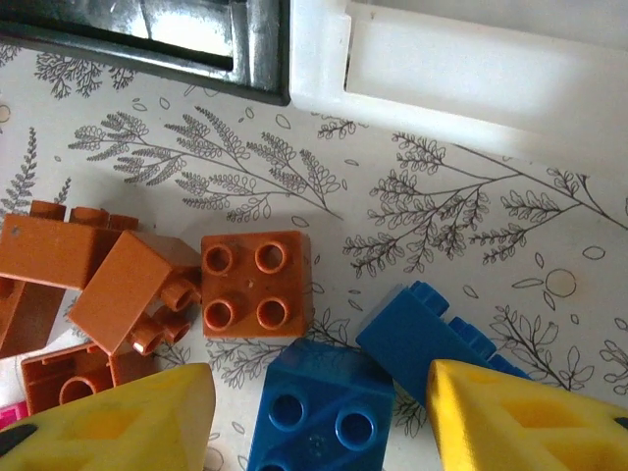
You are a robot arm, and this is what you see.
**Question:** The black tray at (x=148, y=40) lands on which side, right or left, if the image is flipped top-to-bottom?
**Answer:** left

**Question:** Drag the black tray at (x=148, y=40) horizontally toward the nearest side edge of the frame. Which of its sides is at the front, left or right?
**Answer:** left

